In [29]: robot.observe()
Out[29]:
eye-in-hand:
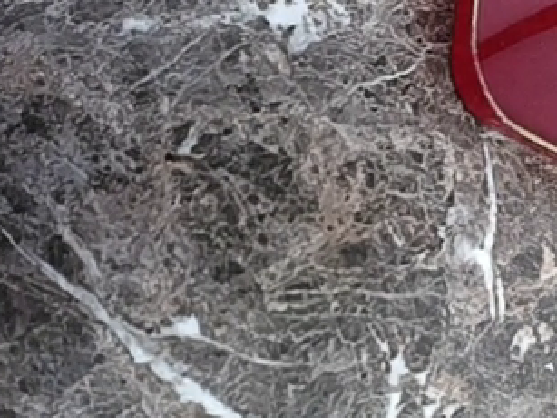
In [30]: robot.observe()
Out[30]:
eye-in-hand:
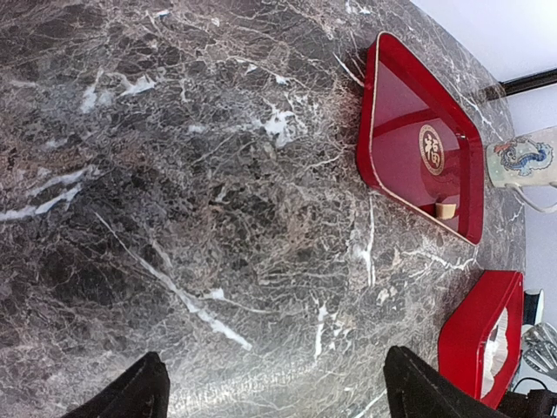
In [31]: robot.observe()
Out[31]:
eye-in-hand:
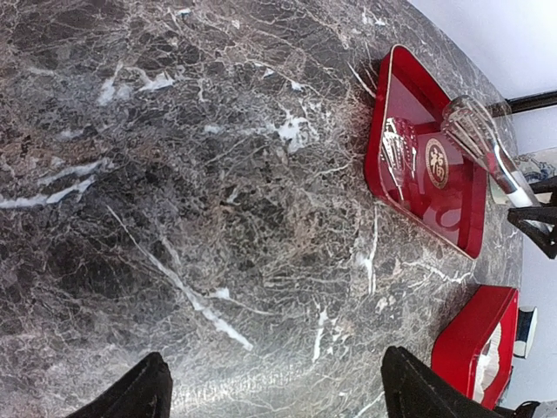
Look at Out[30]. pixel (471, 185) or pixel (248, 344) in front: pixel (248, 344)
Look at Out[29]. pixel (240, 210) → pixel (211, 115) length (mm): 31
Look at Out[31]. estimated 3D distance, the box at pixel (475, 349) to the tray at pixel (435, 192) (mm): 178
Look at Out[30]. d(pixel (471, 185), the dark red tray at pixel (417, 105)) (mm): 144
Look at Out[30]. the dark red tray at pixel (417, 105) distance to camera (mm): 282
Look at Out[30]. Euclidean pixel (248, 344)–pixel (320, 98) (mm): 176
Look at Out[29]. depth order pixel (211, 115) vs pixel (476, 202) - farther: pixel (476, 202)
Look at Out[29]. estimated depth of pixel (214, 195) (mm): 189
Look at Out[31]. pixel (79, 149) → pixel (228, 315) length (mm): 122
